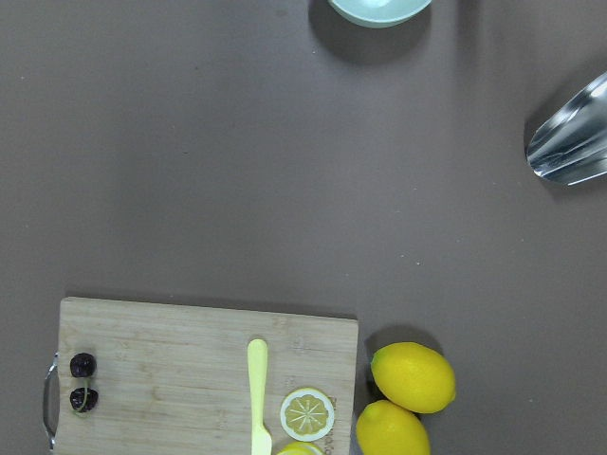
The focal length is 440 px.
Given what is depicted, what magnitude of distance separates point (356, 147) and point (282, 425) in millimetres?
316

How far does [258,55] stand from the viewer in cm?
49.1

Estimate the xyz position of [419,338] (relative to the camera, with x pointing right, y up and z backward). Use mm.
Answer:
(129, -126, -492)

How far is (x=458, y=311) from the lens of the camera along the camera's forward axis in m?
0.49

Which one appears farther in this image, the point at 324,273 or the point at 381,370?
the point at 324,273

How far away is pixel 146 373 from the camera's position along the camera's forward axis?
1.583 feet

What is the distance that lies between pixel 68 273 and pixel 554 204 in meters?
0.55

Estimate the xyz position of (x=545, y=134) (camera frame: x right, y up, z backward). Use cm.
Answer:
(25.7, 9.8, -46.6)

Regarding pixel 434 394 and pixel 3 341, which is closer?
pixel 434 394

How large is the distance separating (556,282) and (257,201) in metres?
0.34

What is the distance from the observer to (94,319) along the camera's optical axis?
1.584 ft

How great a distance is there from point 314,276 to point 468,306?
0.573ft

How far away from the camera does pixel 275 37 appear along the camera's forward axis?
0.49 metres

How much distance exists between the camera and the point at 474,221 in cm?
48.8

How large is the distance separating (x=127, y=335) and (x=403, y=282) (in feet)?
1.02

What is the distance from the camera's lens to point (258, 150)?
0.49 m

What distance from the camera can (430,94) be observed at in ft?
1.60

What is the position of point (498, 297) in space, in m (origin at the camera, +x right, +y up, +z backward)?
(0.216, -0.079, -0.489)

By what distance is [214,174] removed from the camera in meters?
0.49

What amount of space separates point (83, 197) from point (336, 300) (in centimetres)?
30.9

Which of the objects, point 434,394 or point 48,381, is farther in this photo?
point 48,381
